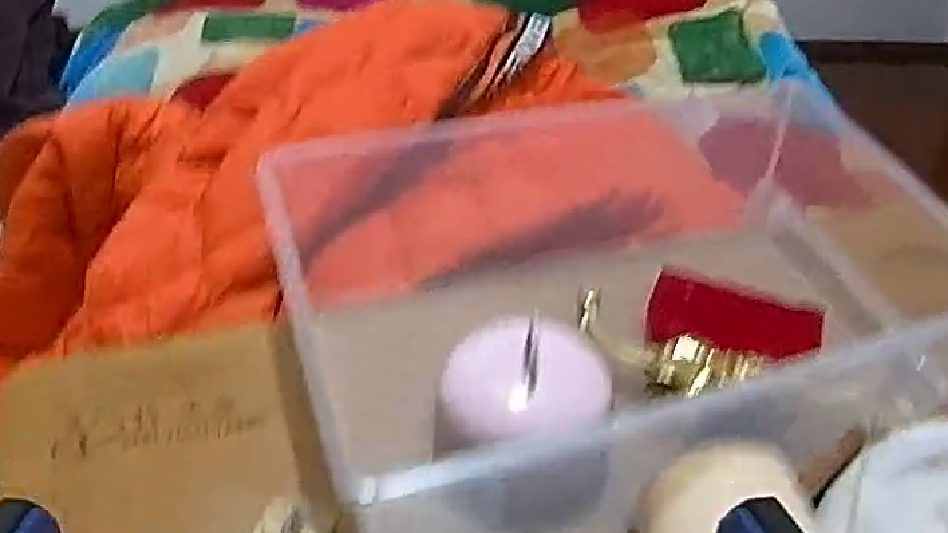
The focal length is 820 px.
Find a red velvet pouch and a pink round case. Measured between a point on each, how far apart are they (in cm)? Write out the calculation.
Red velvet pouch: at (731, 311), depth ~ 33.2 cm
Pink round case: at (525, 385), depth ~ 26.4 cm
Offset across the image ~ 10.4 cm
Depth offset = 33.2 - 26.4 = 6.8 cm
Straight-line distance = sqrt(offset across the image**2 + depth offset**2) = sqrt(10.4**2 + 6.8**2) = 12.4 cm
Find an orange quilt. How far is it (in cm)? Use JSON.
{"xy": [176, 216], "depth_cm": 43.1}
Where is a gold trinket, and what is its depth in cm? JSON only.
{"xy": [686, 359], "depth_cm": 29.1}
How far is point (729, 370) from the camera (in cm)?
28.8
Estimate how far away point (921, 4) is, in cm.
210.3
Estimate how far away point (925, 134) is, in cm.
184.7
